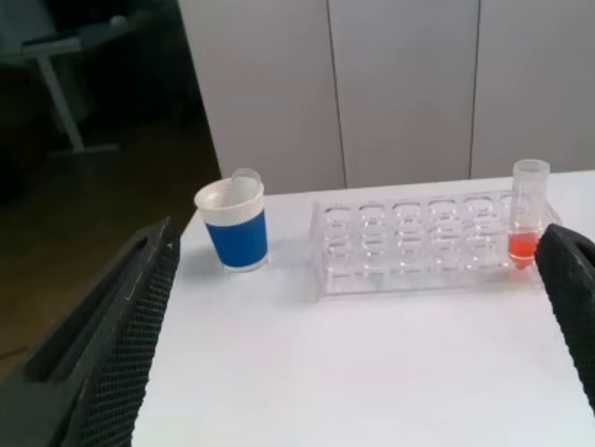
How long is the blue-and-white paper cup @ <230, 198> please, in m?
0.108 m

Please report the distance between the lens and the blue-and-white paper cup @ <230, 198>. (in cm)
54.2 cm

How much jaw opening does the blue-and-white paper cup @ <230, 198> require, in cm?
6.5 cm

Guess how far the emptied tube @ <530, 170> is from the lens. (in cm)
42.2 cm

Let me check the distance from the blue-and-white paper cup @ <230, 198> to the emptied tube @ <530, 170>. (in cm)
31.6 cm

